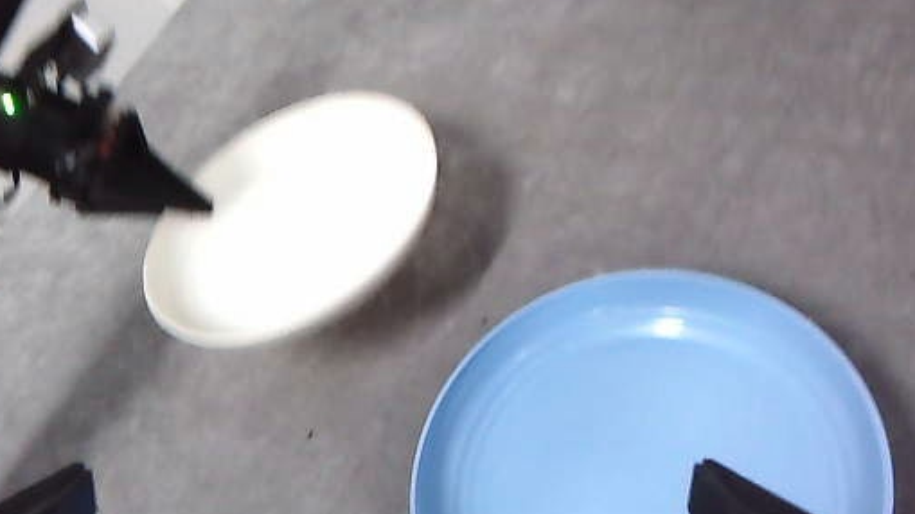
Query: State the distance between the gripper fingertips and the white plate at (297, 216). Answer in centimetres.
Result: roughly 42.1 cm
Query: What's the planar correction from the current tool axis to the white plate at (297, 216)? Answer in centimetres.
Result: left by 6.2 cm / down by 7.3 cm
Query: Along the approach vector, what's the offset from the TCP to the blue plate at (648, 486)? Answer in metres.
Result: roughly 0.197 m
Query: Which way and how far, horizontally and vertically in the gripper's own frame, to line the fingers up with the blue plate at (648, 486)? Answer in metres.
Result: right by 0.111 m / down by 0.135 m
